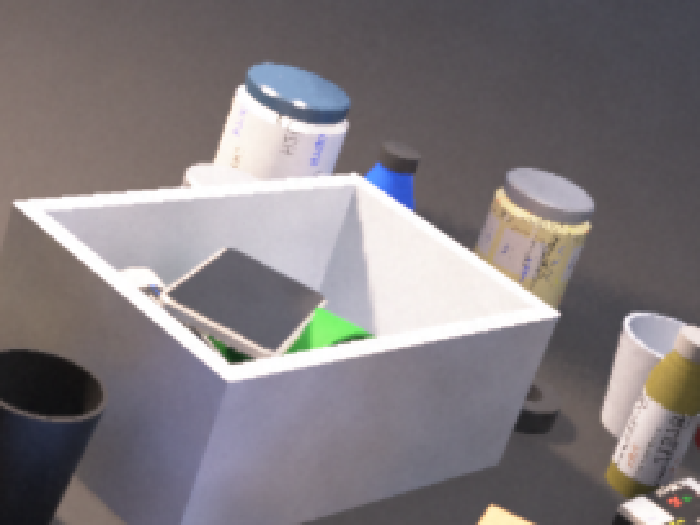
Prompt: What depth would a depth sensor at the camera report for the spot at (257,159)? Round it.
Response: 1.3 m

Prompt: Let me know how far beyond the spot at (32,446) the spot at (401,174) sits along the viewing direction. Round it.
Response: 0.4 m

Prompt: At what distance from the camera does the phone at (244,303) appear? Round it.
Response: 1.0 m

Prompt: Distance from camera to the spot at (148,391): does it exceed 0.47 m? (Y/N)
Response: Y

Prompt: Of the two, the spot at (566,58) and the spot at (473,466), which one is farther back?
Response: the spot at (566,58)

